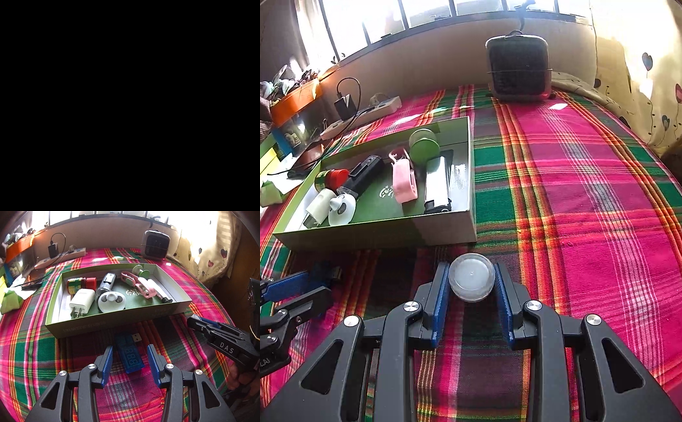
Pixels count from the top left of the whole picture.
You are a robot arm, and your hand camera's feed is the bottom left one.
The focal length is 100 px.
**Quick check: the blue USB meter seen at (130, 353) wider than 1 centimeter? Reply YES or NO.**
YES

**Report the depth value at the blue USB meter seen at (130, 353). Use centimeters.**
approx. 11.5 centimeters

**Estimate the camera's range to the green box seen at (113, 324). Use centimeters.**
approx. 13.8 centimeters

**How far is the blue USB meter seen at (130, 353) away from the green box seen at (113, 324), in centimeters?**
approx. 4.7 centimeters

